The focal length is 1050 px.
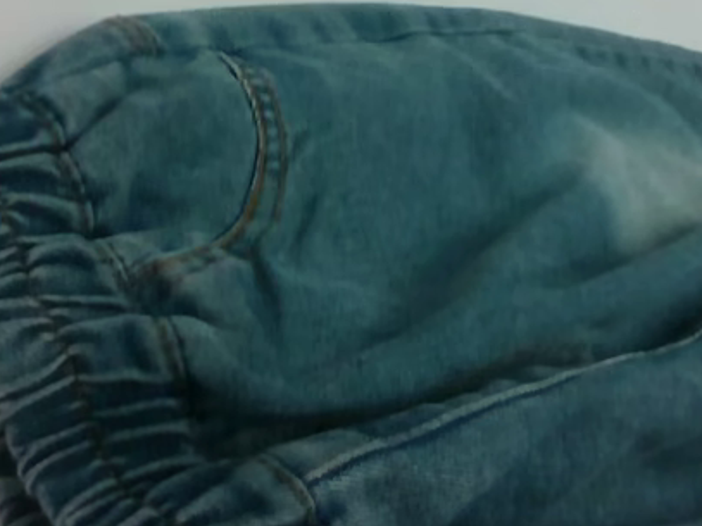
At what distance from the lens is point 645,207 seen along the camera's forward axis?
1.346 ft

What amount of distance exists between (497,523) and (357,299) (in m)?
0.066

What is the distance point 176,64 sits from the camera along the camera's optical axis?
302 mm

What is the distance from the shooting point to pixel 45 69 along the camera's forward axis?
10.70 inches

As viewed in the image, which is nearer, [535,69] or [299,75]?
[299,75]

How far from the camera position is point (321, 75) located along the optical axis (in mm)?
335

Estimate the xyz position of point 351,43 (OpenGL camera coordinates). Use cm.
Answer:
(0.0, 7.7, -36.6)

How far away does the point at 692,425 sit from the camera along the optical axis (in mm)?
308

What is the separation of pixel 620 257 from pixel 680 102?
0.163 meters

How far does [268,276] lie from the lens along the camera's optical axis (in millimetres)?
269

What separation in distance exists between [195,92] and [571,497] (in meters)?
0.149

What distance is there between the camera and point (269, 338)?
0.249m

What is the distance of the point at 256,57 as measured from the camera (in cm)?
32.6

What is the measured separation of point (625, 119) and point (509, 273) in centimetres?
17.8

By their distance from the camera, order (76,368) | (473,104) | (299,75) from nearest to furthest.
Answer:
(76,368) → (299,75) → (473,104)

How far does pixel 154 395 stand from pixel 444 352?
8.2 centimetres

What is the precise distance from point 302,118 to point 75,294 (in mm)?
111

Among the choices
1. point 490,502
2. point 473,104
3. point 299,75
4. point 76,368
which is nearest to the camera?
point 76,368

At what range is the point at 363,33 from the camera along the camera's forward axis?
37.8cm

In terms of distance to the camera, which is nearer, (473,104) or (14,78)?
(14,78)

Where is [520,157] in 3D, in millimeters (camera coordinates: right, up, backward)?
(61, 38, -383)

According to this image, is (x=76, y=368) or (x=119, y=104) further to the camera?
(x=119, y=104)

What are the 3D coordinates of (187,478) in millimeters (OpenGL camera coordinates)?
(-34, -45, -221)
